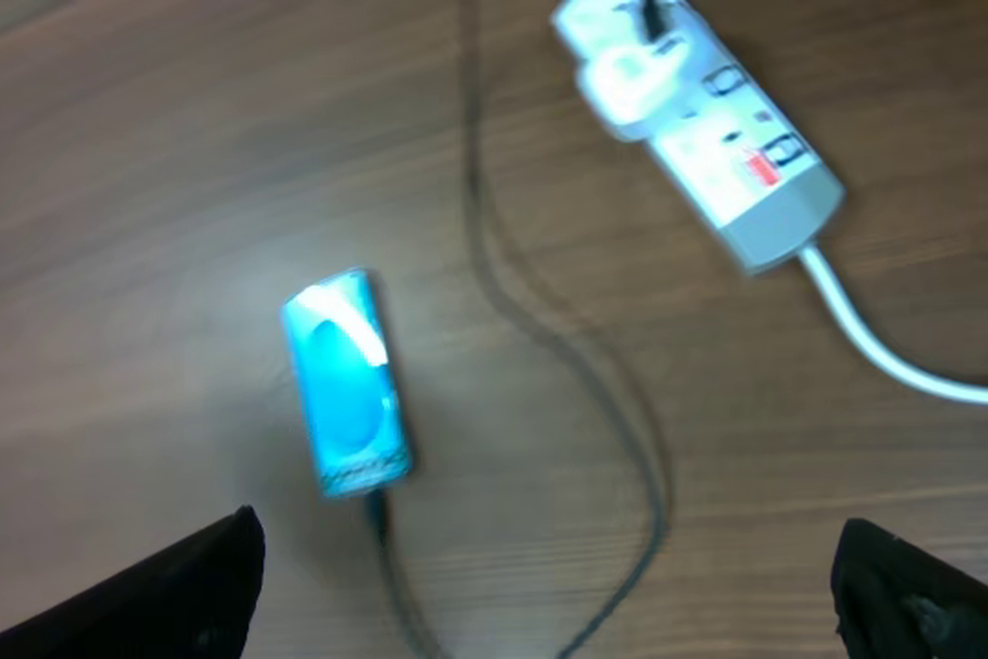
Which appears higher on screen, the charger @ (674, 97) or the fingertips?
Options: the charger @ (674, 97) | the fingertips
the charger @ (674, 97)
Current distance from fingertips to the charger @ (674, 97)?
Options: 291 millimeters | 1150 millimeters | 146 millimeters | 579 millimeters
291 millimeters
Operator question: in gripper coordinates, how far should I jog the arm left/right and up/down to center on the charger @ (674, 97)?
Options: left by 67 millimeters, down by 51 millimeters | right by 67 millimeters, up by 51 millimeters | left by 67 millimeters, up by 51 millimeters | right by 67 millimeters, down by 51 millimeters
right by 67 millimeters, up by 51 millimeters
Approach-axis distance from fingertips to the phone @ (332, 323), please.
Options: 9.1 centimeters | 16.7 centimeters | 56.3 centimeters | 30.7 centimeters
30.7 centimeters
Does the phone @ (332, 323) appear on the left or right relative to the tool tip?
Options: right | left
left
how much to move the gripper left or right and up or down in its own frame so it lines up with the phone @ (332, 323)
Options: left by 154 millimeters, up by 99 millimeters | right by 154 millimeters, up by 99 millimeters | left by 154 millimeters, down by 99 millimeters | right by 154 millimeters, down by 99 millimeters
left by 154 millimeters, down by 99 millimeters
